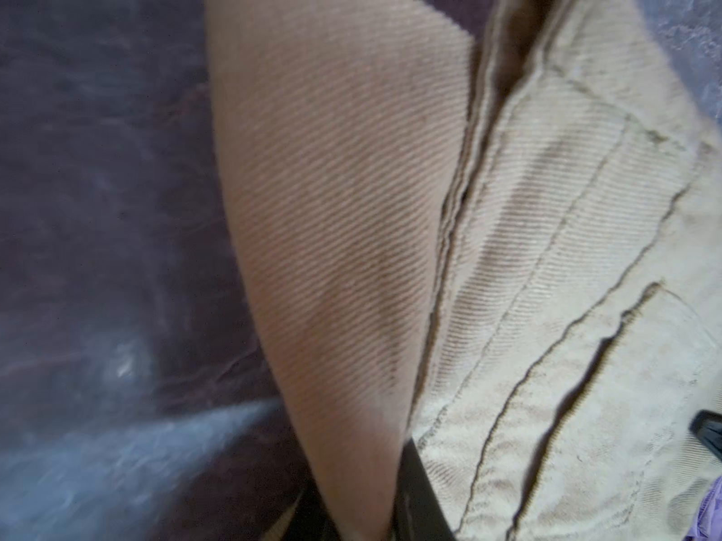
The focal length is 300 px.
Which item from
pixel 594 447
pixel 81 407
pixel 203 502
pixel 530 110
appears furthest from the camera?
pixel 594 447

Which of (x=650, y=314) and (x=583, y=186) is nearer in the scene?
(x=583, y=186)

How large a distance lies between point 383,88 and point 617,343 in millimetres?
121

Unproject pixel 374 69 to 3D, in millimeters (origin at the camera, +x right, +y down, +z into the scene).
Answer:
(3, -37, 60)

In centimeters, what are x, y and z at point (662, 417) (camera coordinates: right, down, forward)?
(15.3, 6.9, 15.0)

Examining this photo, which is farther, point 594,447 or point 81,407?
point 594,447

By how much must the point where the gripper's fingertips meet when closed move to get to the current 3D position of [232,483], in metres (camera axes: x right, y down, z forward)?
(-0.048, 0.023, 0.015)

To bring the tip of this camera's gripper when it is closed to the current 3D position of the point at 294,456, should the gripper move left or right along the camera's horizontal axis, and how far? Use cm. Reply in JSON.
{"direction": "left", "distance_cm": 2.7}

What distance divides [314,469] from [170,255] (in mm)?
62

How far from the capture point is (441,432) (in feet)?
0.32

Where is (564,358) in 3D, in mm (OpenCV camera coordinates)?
(71, 29, 105)

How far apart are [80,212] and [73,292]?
1.9cm

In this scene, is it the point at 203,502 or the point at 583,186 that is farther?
the point at 203,502

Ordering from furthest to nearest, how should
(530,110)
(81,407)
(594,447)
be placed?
(594,447) > (81,407) > (530,110)

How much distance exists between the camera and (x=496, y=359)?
0.310 ft

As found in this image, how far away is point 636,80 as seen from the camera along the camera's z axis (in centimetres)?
7.6

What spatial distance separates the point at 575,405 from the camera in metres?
0.12

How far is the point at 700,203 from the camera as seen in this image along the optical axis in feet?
0.33

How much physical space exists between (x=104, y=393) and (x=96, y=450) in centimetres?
1.8

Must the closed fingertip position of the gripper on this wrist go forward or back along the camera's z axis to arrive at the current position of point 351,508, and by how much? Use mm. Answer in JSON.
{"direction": "back", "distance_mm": 30}

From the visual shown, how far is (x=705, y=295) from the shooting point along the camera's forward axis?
0.12 m

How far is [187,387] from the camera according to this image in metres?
0.09

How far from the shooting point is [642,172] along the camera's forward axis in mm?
85

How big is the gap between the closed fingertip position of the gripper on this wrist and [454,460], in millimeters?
34

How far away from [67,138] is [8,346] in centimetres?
5.0

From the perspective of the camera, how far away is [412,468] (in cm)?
7.4
